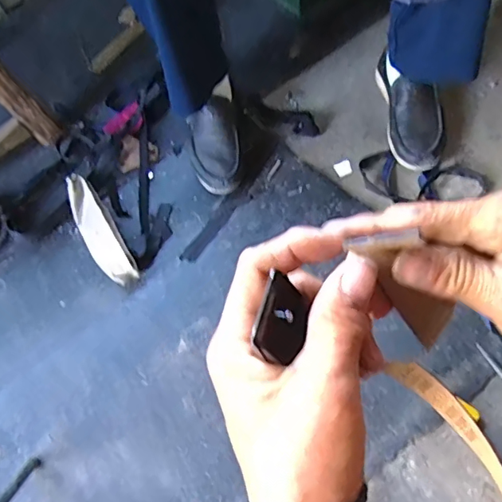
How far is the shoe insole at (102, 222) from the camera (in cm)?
86.6
